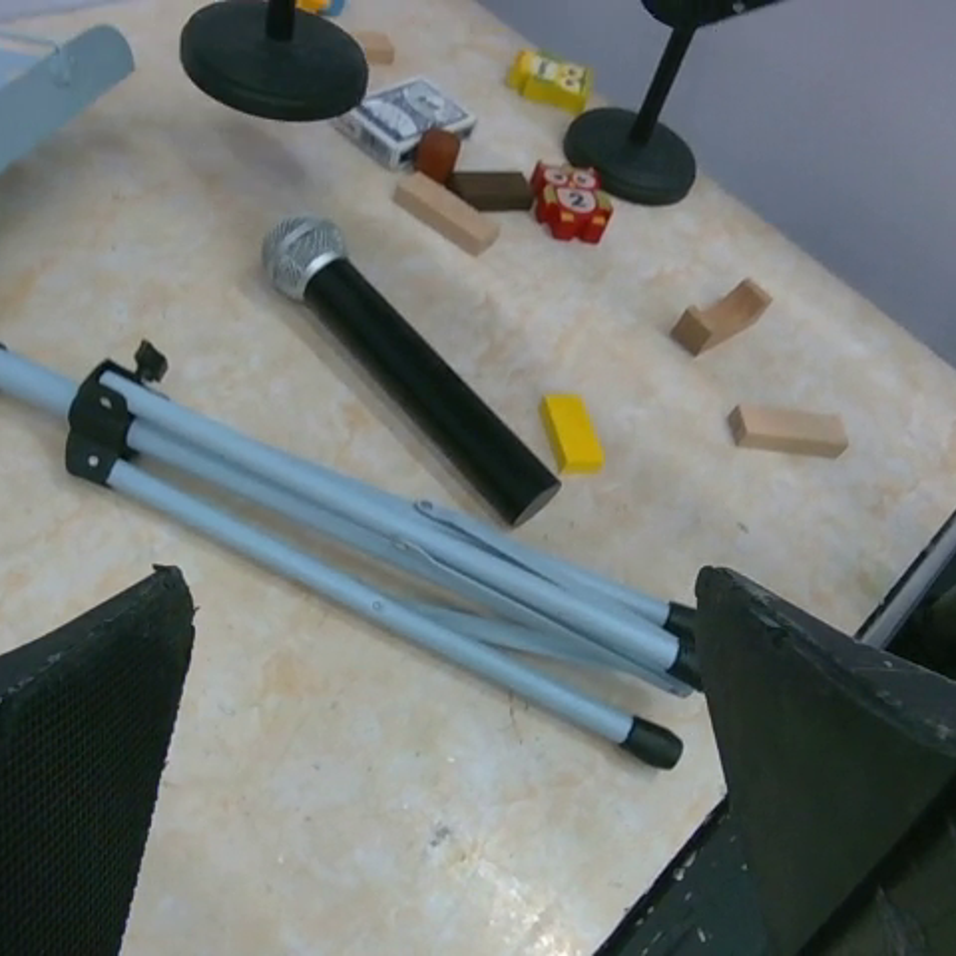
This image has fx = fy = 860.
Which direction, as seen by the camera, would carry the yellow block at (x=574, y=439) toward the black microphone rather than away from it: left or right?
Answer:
Left
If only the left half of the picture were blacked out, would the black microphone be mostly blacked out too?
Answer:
Yes
